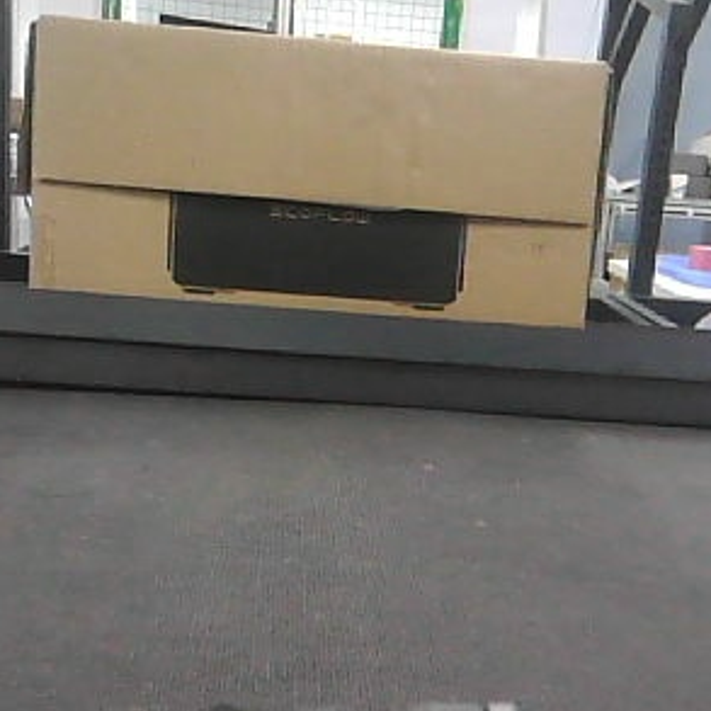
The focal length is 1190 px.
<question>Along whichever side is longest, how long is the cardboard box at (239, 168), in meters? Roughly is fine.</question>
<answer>Somewhere around 0.44m.</answer>
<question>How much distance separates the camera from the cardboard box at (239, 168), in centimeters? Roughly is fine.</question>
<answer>The cardboard box at (239, 168) sits about 93cm away.</answer>
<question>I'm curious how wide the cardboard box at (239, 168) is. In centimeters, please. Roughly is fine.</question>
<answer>Somewhere near 20cm.</answer>
